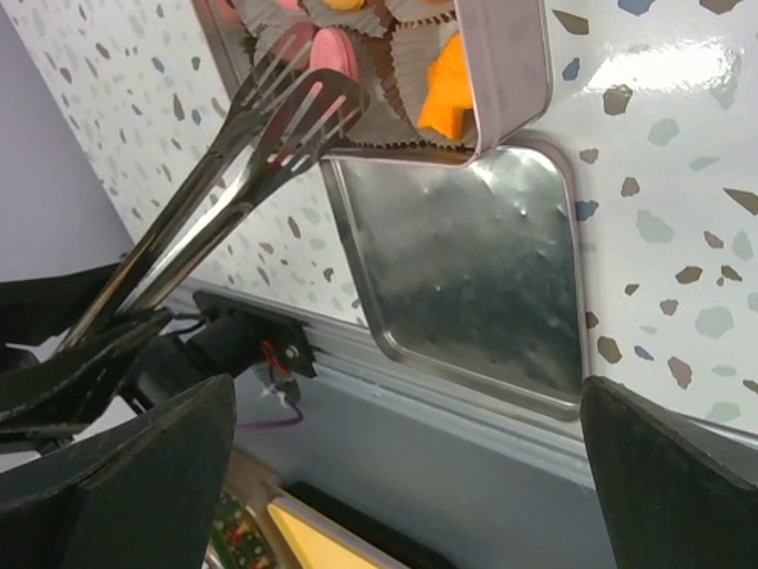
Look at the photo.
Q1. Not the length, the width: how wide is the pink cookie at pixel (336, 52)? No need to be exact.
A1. 2 centimeters

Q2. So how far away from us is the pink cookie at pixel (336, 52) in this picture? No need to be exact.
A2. 29 centimeters

